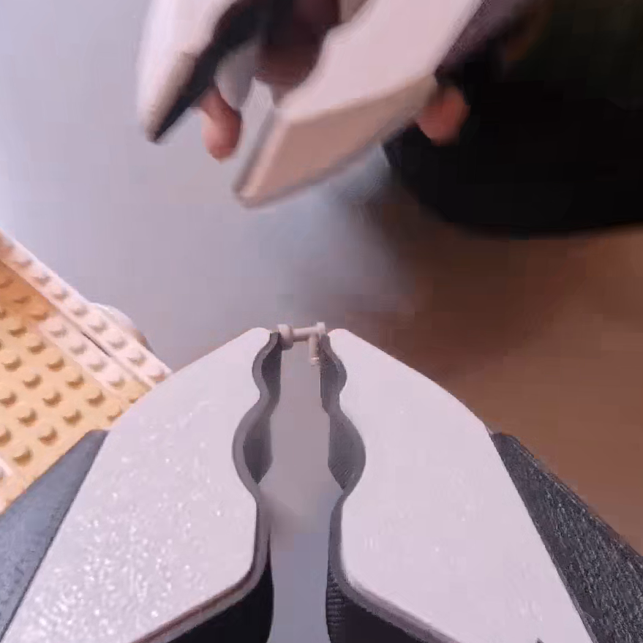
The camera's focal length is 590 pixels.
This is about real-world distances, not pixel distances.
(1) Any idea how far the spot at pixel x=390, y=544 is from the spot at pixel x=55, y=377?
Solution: 124 millimeters
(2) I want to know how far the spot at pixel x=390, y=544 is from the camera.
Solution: 74 millimeters
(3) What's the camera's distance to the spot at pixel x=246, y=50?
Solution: 194 millimeters
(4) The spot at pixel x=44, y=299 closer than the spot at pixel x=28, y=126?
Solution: Yes
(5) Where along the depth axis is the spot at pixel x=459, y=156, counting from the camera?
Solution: 274 millimeters
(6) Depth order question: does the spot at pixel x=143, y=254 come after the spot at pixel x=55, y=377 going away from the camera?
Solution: Yes
